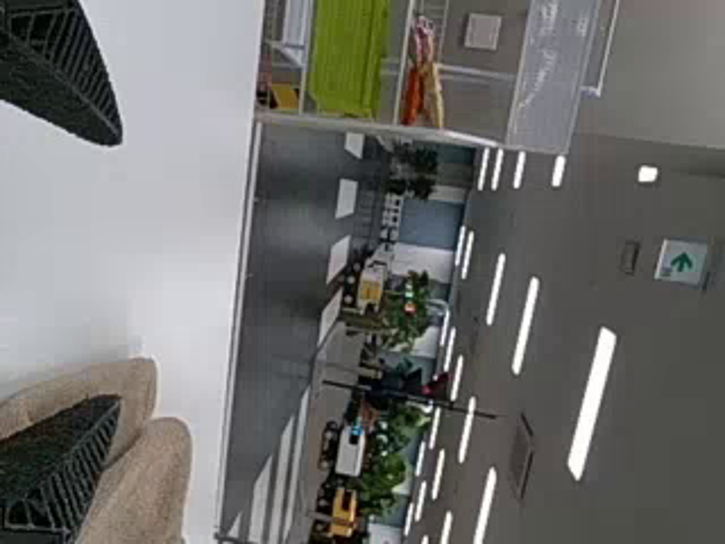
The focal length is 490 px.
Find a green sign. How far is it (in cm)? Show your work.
Position in the image: (683, 264)
Edges: (678, 281), (686, 241)
Apparent span = √((686 - 678)² + (281 - 241)²) = 41 px
True span ≈ 22.8 cm
Distance = focal length · true span / apparent span = 490 · 22.8 / 41 = 272.5 cm
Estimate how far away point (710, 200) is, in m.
2.854
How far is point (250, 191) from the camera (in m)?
3.107
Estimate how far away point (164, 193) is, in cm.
41.5
